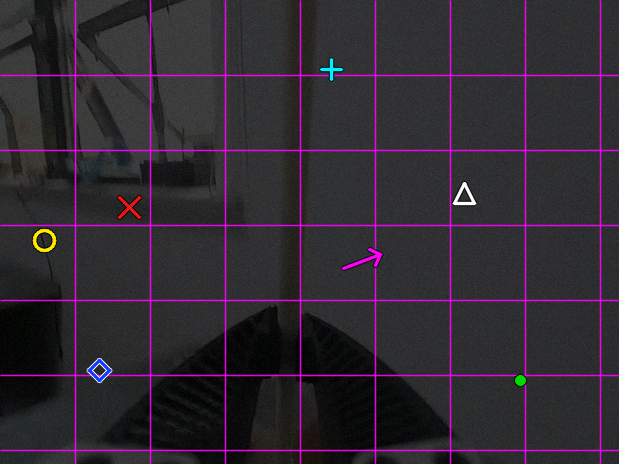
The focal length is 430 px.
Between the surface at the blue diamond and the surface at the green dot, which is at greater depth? The surface at the blue diamond.
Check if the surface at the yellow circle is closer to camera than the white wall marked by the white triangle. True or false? False.
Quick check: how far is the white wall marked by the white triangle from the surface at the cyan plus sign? About 22.5 cm.
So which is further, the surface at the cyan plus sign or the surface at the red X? The surface at the red X.
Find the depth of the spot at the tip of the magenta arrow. About 53.2 cm.
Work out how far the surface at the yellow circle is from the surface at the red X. About 43.0 cm.
